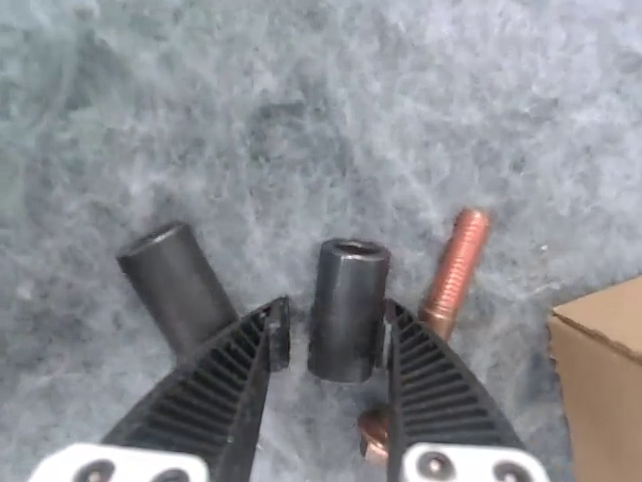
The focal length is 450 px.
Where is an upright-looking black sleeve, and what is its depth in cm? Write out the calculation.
Location: (348, 306)
Edge pixels: (342, 382), (354, 239)
Apparent size = √((354 − 342)² + (382 − 239)²) = 144 px
Actual size ≈ 3.9 cm
Depth = focal length × actual size / apparent size = 450 × 3.9 / 144 = 12.2 cm
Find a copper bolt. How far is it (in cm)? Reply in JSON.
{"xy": [454, 269], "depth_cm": 12.8}
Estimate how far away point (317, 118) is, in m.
0.124
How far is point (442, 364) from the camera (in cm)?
10.0
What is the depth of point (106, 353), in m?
0.126
